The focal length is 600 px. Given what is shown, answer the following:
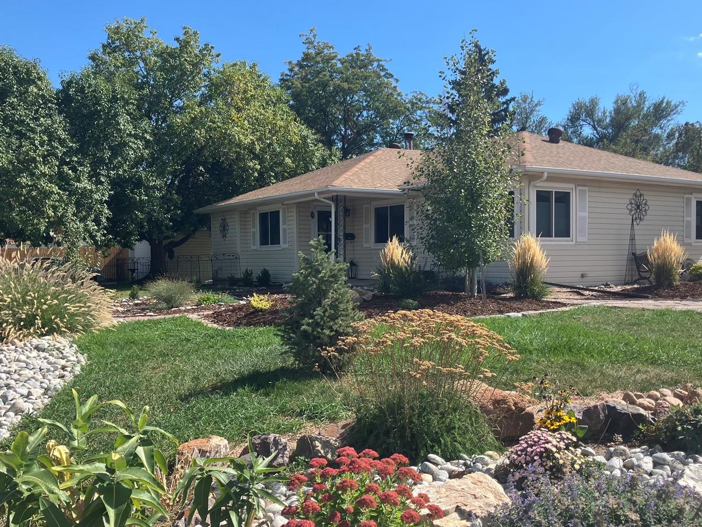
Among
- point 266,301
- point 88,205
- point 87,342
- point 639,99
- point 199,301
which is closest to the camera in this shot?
point 87,342

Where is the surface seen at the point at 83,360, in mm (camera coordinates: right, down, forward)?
(-3050, 1108, 7035)

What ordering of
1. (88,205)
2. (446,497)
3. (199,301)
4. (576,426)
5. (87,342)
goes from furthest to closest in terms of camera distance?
(88,205) → (199,301) → (87,342) → (576,426) → (446,497)

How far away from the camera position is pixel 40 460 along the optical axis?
2441 millimetres

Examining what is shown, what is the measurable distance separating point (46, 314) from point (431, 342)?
6353mm

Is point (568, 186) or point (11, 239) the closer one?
point (568, 186)

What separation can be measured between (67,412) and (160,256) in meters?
18.5

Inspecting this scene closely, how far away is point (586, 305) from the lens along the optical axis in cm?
1020

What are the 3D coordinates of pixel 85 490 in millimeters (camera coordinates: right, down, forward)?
(-1131, 966, 2609)

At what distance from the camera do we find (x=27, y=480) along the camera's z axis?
2.23 metres

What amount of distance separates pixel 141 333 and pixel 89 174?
1087 centimetres

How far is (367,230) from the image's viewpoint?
55.2ft

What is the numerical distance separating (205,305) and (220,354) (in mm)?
5645

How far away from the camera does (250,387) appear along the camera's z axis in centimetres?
534

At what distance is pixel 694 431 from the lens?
3.42 m

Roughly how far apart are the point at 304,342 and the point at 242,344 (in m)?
2.13

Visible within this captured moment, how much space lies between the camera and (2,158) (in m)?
15.5

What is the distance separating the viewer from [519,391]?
438 centimetres

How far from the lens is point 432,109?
13.0 meters

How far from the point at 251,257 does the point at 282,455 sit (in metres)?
15.6

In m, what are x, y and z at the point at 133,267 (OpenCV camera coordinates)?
(-8.58, 0.16, 24.24)

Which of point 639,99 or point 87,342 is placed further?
point 639,99

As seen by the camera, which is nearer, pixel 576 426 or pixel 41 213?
pixel 576 426
